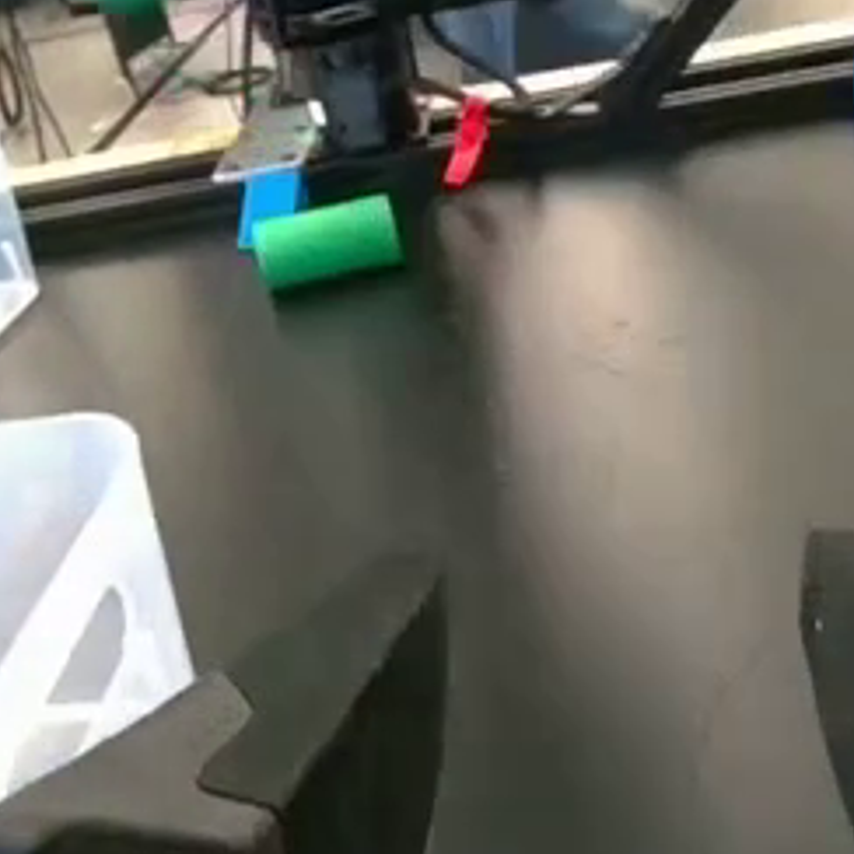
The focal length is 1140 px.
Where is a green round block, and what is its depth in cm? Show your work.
Position in the image: (327, 243)
Edges: (258, 259), (398, 227)
Size in the image = √((398 − 258)² + (259 − 227)²) = 144 px
True size ≈ 6.2 cm
Distance = focal length × true size ÷ size in the image = 1140 × 6.2 ÷ 144 = 49.1 cm
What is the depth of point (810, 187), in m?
0.51
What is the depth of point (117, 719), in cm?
23.2
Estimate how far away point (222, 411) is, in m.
0.41
